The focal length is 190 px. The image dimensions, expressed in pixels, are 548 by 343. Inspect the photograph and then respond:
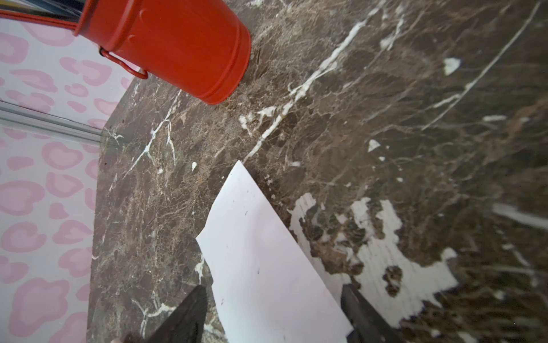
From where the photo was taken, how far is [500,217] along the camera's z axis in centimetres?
8.3

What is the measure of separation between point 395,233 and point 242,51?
0.634ft

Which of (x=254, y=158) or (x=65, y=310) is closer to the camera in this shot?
(x=254, y=158)

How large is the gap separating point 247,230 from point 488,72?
164 millimetres

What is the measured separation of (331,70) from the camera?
14.2 centimetres

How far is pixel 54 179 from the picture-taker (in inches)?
18.05

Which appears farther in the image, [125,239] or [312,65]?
[125,239]

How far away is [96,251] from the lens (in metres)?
0.38

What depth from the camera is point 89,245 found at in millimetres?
459

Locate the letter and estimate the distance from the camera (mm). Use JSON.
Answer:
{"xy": [267, 267], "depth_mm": 135}

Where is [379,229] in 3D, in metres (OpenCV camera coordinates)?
(0.060, 0.031, 0.109)

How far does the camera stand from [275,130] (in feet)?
0.54

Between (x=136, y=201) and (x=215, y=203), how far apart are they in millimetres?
202

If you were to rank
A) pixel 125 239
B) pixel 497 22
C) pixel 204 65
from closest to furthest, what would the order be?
pixel 497 22, pixel 204 65, pixel 125 239

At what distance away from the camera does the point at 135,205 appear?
1.009 feet

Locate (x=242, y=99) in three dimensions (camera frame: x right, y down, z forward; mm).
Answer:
(-30, -69, 195)

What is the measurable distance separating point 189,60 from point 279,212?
0.14 m

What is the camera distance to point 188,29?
0.497ft
